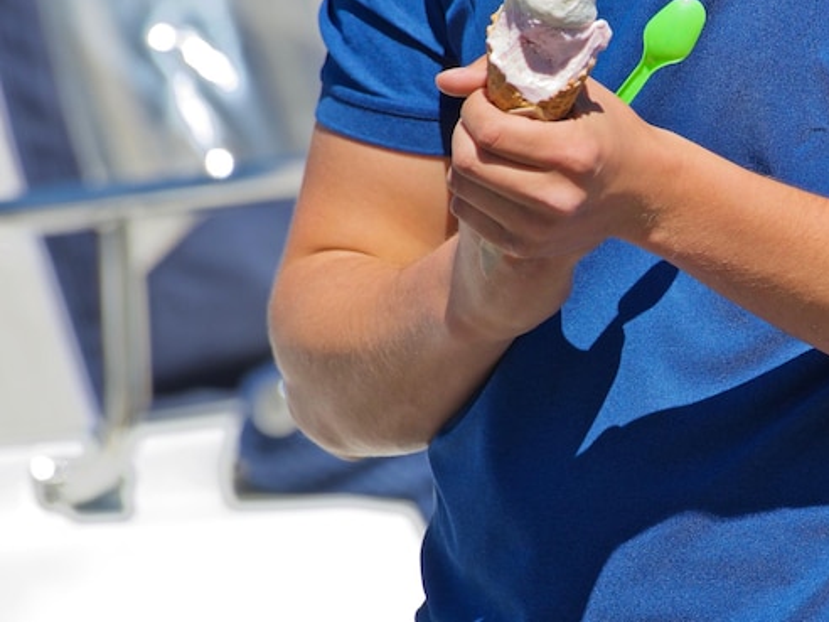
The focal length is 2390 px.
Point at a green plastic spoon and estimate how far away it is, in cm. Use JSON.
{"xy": [666, 42], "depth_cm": 156.2}
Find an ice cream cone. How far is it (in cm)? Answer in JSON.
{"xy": [528, 107], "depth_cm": 145.9}
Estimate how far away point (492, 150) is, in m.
1.450
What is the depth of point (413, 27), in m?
1.816
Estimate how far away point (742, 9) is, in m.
1.667
